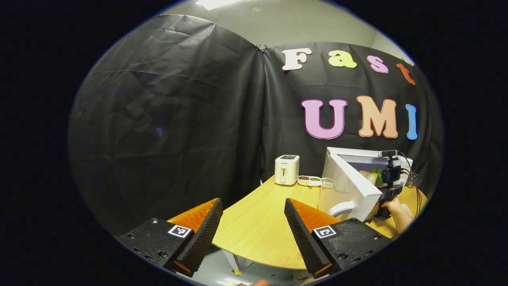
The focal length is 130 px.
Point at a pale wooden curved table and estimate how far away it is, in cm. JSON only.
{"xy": [258, 222], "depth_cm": 32.6}
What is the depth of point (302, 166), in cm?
82.4
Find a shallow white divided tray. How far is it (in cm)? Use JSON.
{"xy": [311, 181], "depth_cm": 65.8}
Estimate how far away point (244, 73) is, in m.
0.736
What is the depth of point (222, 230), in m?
0.274
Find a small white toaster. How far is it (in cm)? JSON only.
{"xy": [287, 170], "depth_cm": 64.0}
